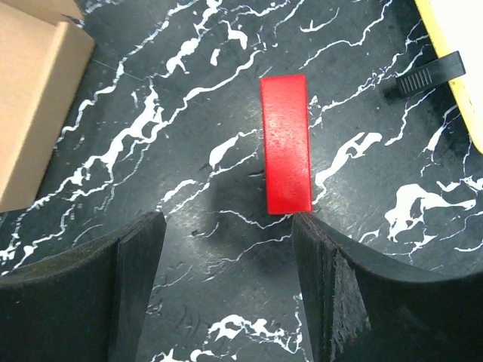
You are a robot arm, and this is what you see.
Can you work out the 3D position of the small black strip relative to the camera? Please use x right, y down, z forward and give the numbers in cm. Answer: [10.0, -6.1, 15.9]
